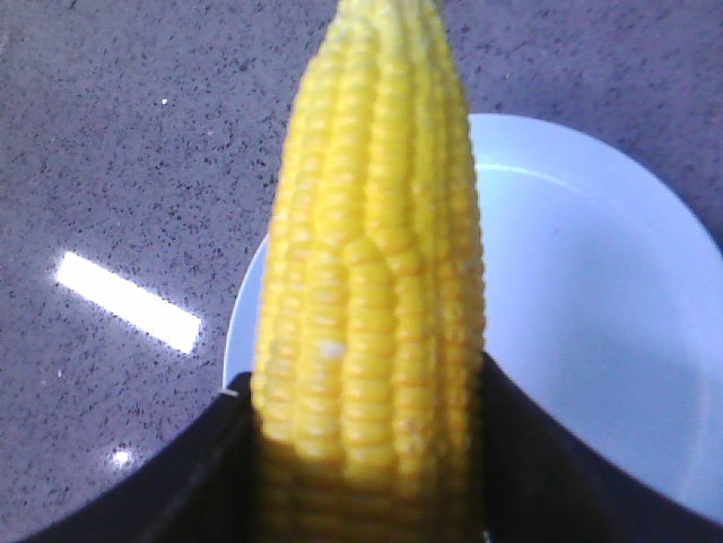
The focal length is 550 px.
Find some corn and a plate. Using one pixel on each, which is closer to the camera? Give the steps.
Corn: pixel (369, 345), depth ≈ 9.0 cm
Plate: pixel (603, 276), depth ≈ 19.5 cm
Comparison: 9.0 < 19.5
Closer to the camera: corn
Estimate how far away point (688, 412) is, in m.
0.17
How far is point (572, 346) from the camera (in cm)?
19.4
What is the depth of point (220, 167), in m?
0.29
